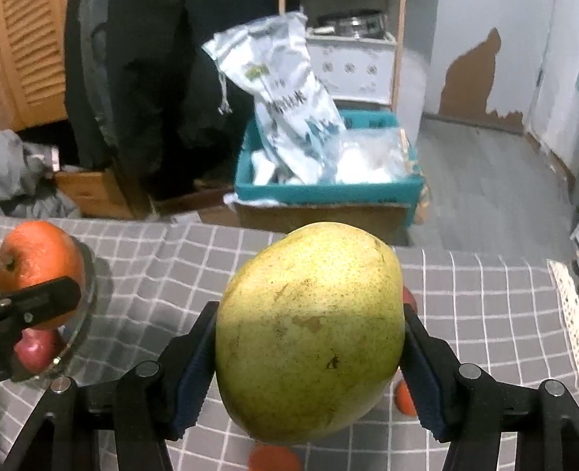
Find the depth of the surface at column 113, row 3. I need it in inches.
around 16.8 inches
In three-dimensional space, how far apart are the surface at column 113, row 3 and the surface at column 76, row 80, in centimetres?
around 22.3 centimetres
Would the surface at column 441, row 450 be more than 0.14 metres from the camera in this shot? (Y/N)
Y
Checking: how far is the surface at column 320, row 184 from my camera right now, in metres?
around 0.546 metres
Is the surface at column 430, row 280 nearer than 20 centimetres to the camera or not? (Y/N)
N
